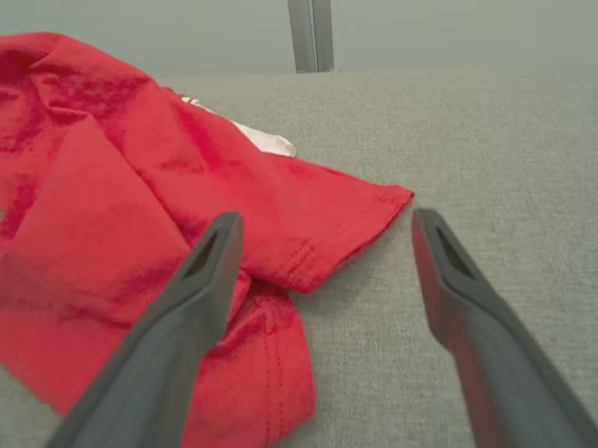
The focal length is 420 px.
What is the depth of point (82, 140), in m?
0.240
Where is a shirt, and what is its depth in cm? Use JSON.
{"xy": [105, 208], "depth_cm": 19.7}
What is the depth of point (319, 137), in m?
0.319
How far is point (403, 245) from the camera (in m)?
0.226
